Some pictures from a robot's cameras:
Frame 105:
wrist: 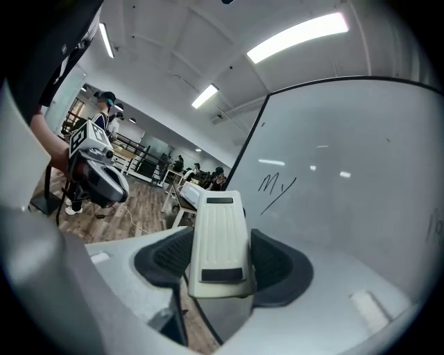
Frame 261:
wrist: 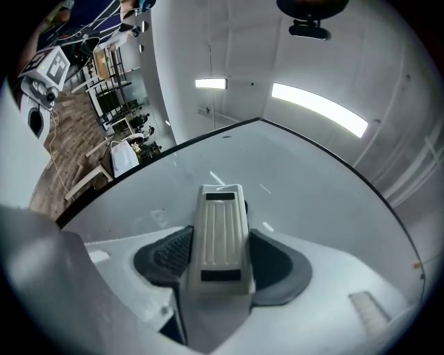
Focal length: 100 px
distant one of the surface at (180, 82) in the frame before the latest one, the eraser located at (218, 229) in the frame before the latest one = surface at (180, 82) in the frame before the latest one
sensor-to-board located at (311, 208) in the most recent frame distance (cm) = 13.4
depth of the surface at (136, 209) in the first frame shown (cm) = 175.7
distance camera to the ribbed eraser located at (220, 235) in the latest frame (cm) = 8.8
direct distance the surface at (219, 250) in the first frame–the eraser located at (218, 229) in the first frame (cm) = 1.9
